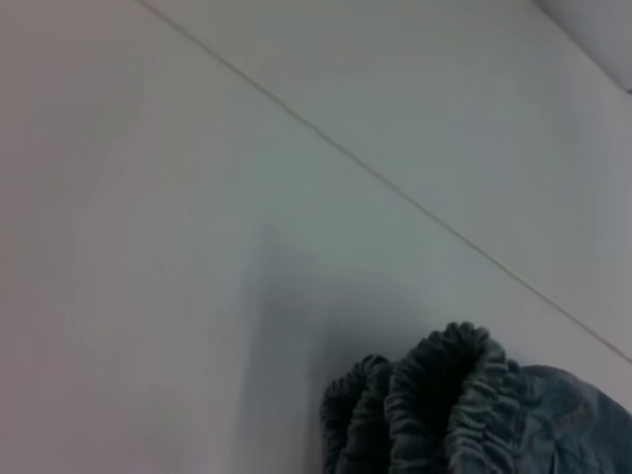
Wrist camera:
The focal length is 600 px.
Of the point at (340, 211) and the point at (64, 313), the one in front from the camera's view is the point at (64, 313).
As the crow flies, the point at (64, 313) to the point at (340, 211) is 16.1 centimeters.
Straight-line distance, the point at (225, 53) to the point at (621, 392): 34.4 centimeters.
